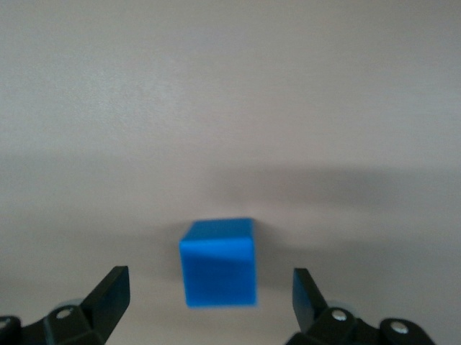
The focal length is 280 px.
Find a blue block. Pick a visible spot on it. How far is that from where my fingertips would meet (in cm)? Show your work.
Where the fingertips would meet: at (213, 274), depth ~ 16.4 cm
Blue block: at (217, 248), depth ~ 18.7 cm
Ahead = object depth - fingertip depth = 18.7 - 16.4 = 2.3 cm
Right of the fingertips ~ 0.1 cm
Down from the fingertips ~ -0.9 cm
Distance = sqrt(ahead**2 + right**2 + down**2) = sqrt(2.3**2 + 0.1**2 + (-0.9)**2) = 2.5 cm
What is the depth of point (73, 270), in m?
0.245
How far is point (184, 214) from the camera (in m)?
0.231
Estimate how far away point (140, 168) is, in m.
0.228
